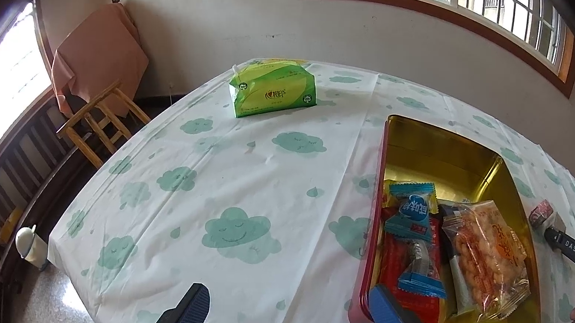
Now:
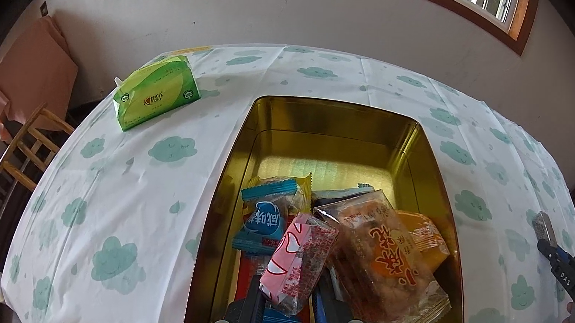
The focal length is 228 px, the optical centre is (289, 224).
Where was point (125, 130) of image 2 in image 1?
[239, 116]
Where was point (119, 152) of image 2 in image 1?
[236, 134]
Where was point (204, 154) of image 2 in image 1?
[335, 153]
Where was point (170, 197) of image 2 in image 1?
[306, 182]
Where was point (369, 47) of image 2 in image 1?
[437, 83]
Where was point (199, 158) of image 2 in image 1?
[330, 155]
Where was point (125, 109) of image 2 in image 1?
[244, 96]
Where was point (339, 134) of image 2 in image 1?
[444, 159]
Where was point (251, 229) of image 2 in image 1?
[406, 215]
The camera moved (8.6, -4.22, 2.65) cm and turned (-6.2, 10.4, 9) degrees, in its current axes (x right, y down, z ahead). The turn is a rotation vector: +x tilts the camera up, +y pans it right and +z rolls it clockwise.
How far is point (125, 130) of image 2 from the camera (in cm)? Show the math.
Same point in image 1: (239, 116)
Lens distortion: too large to triangulate
Depth ~ 25.9 cm
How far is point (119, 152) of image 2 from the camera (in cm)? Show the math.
Same point in image 1: (236, 134)
Lens distortion: too large to triangulate
Depth ~ 24.1 cm
